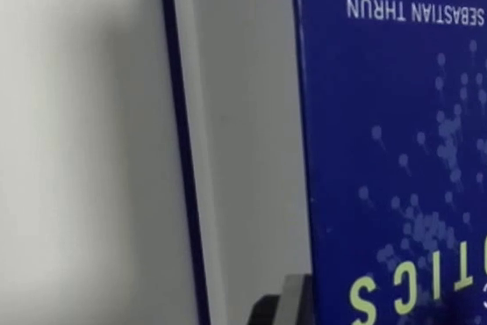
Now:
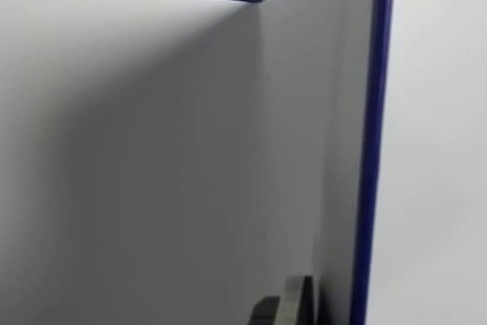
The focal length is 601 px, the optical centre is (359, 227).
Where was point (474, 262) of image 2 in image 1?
out of view
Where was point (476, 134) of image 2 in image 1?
out of view
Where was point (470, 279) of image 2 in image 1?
out of view
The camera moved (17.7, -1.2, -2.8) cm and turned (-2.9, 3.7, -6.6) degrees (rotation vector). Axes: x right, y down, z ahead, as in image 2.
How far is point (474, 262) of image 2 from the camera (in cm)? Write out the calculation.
In image 1: out of view, so can't triangulate
Depth ≈ 42.8 cm
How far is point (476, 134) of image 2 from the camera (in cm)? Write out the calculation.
In image 1: out of view, so can't triangulate
Depth ≈ 40.1 cm
